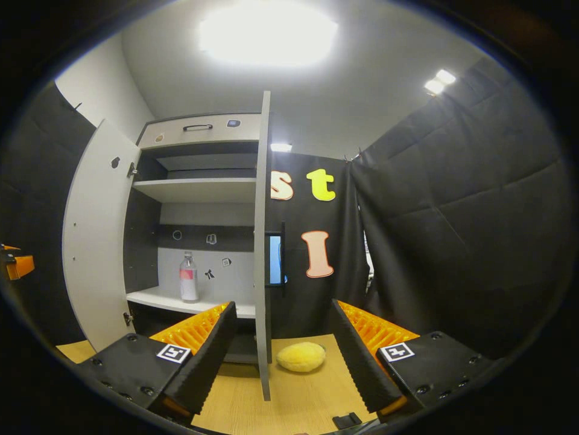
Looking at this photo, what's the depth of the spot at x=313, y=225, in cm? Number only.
114.0
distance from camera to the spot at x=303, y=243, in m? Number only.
1.088
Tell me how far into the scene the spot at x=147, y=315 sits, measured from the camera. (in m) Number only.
0.527
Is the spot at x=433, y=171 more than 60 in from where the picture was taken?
No
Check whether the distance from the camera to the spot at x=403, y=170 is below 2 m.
Yes
